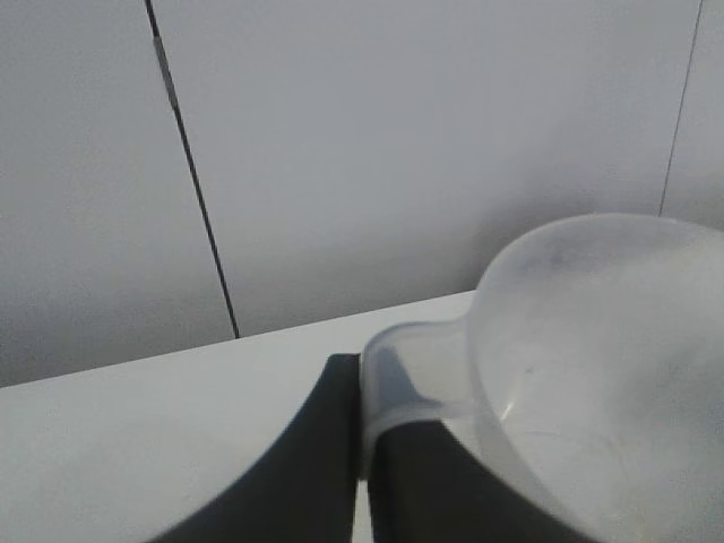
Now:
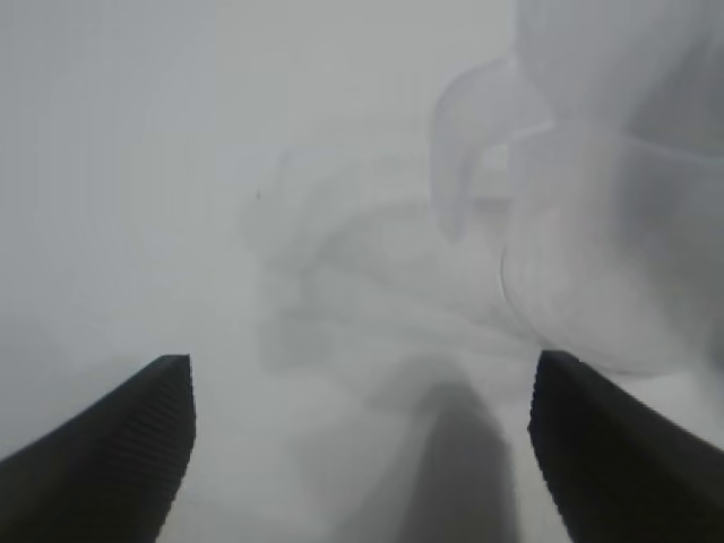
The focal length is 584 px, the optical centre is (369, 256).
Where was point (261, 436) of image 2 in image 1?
out of view
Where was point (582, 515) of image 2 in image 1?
on the gripper
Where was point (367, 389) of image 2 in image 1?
out of view
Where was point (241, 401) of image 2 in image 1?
out of view
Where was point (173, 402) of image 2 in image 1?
on the gripper
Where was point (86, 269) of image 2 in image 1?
out of view
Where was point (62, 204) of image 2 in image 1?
out of view
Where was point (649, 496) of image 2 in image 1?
on the gripper
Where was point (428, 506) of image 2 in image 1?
out of view
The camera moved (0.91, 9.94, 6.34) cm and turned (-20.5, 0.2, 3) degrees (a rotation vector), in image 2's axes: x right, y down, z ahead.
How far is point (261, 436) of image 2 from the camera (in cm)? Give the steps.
Same point in image 1: out of view, so can't triangulate
Estimated depth ≈ 15.5 cm
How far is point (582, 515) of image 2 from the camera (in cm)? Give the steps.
Same point in image 1: it moves with the camera, so can't triangulate
Estimated depth ≈ 10.2 cm
